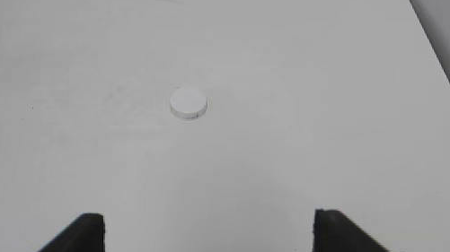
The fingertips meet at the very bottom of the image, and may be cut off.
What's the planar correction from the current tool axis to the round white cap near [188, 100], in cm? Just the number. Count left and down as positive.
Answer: [+1.8, +7.2]
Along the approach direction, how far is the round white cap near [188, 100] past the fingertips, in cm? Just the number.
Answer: 35.4
